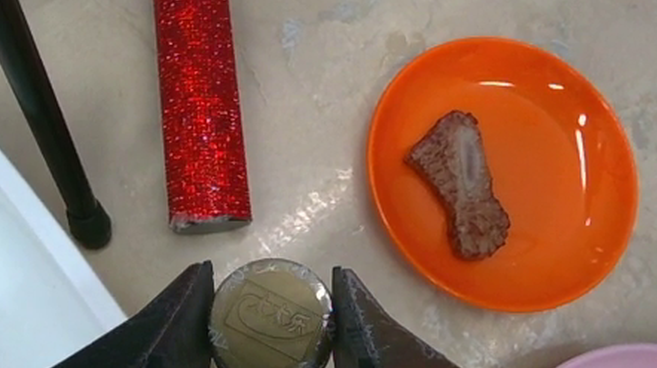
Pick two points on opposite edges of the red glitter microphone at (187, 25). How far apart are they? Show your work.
Physical span ≈ 3.6 cm
Opposite edges: (156, 28), (228, 23)
Apparent span = √((228 − 156)² + (28 − 23)²) = 72 px
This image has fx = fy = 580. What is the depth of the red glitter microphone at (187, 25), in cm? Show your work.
Depth = focal length × physical span / apparent span = 580 × 3.6 / 72 = 29.0 cm
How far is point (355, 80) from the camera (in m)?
0.327
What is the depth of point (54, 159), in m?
0.229
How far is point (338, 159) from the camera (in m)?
0.313
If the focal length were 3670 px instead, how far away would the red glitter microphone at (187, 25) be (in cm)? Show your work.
Depth = focal length × physical span / apparent span = 3670 × 3.6 / 72 = 183.5 cm
